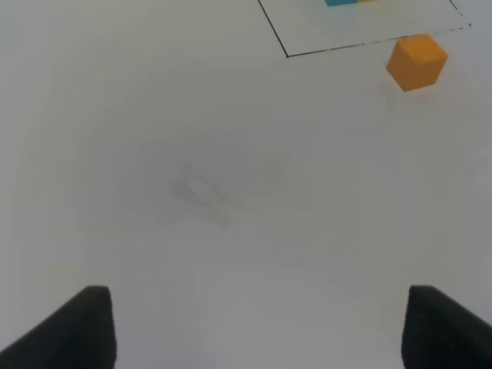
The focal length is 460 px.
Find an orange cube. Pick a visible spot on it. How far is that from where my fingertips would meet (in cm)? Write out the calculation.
Where the fingertips would meet: at (263, 301), depth: about 12.4 cm
Orange cube: at (415, 62), depth: about 47.0 cm
Forward = object depth - fingertip depth = 47.0 - 12.4 = 34.6 cm
Right of the fingertips: about 16.2 cm
Down from the fingertips: about -15.5 cm
Total distance = sqrt(forward^2 + right^2 + down^2) = sqrt(34.6^2 + 16.2^2 + (-15.5)^2) = 41.2 cm
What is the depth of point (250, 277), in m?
0.370
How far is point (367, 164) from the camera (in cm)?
44.1
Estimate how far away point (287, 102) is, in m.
0.480
